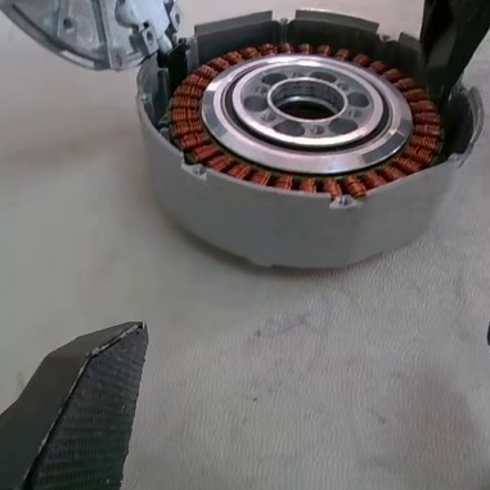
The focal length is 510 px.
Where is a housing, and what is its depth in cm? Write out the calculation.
Pixel: (302, 148)
Edge pixels: (144, 138), (475, 138)
Apparent size = 475 - 144 = 331 px
Physical size ≈ 8.6 cm
Depth = focal length * physical size / apparent size = 510 * 8.6 / 331 = 13.3 cm
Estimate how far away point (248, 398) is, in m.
0.111
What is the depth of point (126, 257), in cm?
13.3
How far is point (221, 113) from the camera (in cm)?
14.0
